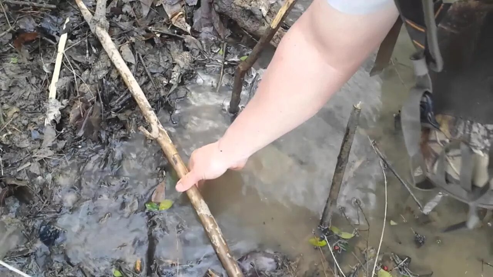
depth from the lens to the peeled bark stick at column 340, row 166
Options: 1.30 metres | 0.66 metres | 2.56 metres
1.30 metres
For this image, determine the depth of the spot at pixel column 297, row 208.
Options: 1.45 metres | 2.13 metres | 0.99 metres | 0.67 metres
1.45 metres
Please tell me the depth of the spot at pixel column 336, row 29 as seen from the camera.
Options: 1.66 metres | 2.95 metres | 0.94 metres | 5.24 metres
0.94 metres
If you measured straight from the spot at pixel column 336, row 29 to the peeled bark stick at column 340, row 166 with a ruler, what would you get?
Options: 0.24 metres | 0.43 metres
0.43 metres
